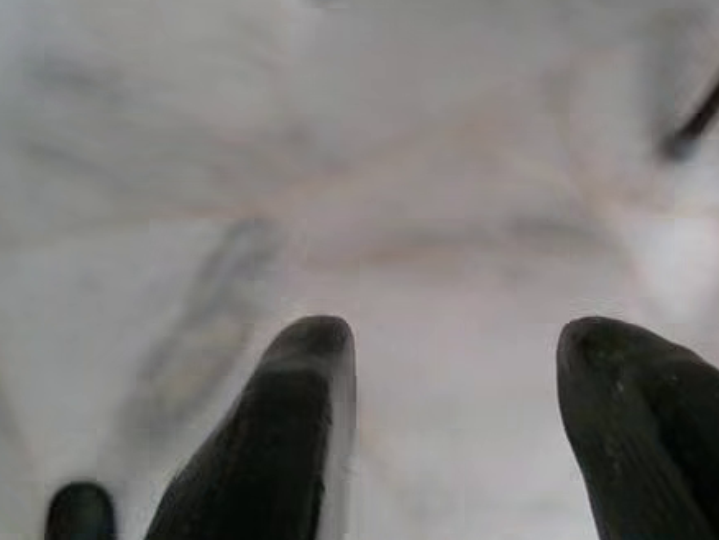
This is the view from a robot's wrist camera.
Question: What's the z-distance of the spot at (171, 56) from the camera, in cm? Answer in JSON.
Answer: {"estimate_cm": 77.2}

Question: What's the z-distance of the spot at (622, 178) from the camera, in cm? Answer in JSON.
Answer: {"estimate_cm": 69.9}

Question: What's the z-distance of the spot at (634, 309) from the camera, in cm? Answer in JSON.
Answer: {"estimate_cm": 65.9}

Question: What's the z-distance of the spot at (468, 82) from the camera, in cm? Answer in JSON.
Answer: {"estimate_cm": 77.0}

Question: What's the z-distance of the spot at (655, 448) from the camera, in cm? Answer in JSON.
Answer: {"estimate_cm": 6.7}

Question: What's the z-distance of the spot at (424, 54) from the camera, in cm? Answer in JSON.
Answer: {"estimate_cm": 78.0}

